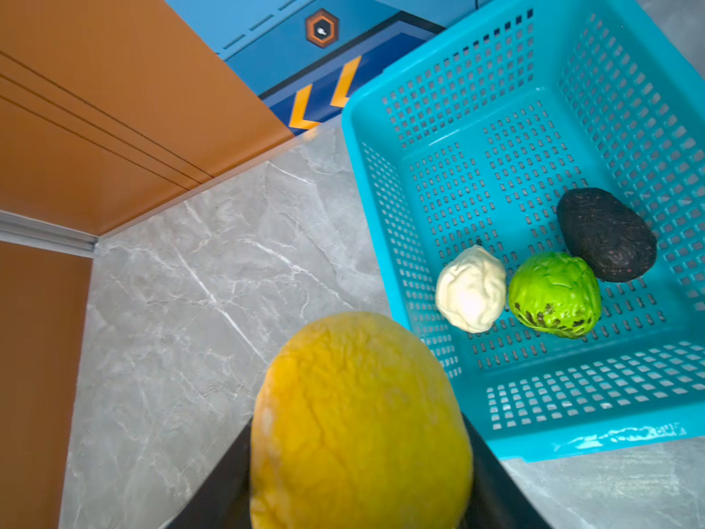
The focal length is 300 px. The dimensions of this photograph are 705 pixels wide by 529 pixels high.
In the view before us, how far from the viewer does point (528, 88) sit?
1.140 ft

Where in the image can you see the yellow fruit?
[359,426]

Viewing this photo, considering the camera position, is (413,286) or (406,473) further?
(413,286)

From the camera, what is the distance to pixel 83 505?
55.6 centimetres

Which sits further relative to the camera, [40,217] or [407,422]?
[40,217]

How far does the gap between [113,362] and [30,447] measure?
0.202 metres

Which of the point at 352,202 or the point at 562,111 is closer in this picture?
the point at 562,111

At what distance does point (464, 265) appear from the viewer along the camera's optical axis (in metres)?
0.287

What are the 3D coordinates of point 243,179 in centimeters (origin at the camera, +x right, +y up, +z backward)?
(-20.1, 14.7, -55.7)

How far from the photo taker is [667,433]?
0.175 meters

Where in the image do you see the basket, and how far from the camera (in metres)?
(588, 389), 0.233 metres

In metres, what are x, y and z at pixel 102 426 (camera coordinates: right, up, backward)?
(-0.472, -0.286, -0.581)

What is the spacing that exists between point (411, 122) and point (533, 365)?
29.3 centimetres

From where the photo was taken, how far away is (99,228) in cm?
73.4

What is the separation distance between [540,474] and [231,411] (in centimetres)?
40.3

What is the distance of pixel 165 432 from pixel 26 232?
0.538m

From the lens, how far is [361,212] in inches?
16.88

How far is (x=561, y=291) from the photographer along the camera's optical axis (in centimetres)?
24.1

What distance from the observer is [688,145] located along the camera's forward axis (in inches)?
8.54
